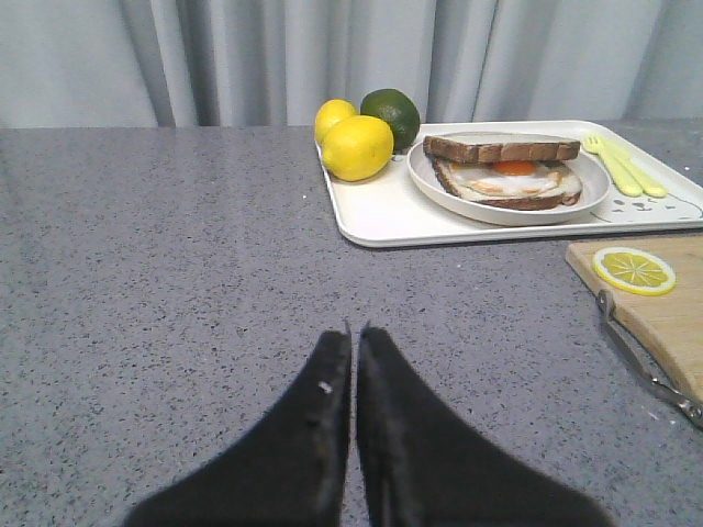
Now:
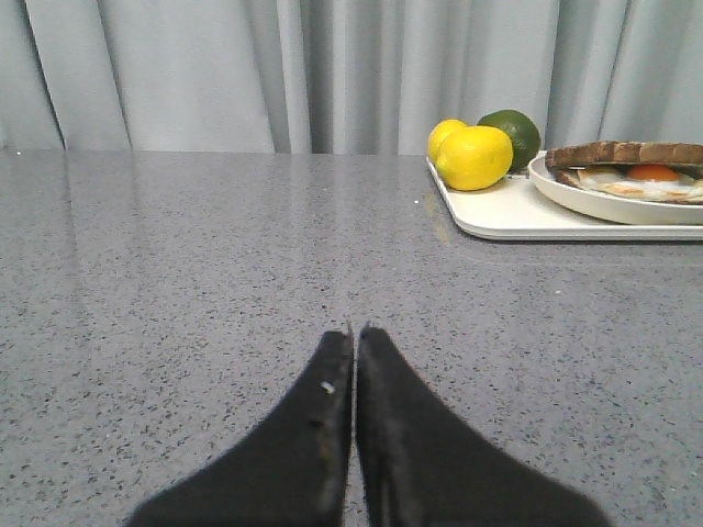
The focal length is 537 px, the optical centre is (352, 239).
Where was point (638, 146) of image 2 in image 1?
[500, 147]
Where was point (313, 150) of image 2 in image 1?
[199, 121]
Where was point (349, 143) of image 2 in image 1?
[237, 113]
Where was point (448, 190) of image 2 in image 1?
[335, 183]
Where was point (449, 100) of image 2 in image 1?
[336, 71]
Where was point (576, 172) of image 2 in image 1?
[448, 166]
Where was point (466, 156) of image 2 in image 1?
[349, 152]
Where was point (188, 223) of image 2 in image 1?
[68, 240]
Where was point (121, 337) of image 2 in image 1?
[13, 406]
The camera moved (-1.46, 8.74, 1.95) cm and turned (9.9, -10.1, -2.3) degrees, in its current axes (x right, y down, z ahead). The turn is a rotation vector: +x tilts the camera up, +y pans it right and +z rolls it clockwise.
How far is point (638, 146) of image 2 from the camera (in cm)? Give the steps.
Match in image 1: (500, 147)
Lens distortion: small
With the camera's turn undone = (500, 147) rotated by (-9.9, 10.1, 2.3) degrees = (607, 246)
Parallax in y = 246 - 146 = 100 px
Pixels from centre = 246 - 239 = 7 px
Depth = (focal length * move down - pixels from centre * move ahead) / parallax = (537 * 8.74 - 7 * 1.95) / 100 = (4693.38 - 13.65) / 100 = 4679.73 / 100 = 46.8 cm
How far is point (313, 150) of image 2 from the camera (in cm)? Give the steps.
Match in image 1: (199, 121)
Lens distortion: small
With the camera's turn undone = (199, 121) rotated by (-9.9, 10.1, 2.3) degrees = (303, 214)
Parallax in y = 214 - 150 = 64 px
Pixels from centre = 214 - 239 = -25 px
Depth = (focal length * move down - pixels from centre * move ahead) / parallax = (537 * 8.74 - (-25) * 1.95) / 64 = (4693.38 - (-48.75)) / 64 = 4742.13 / 64 = 74.1 cm
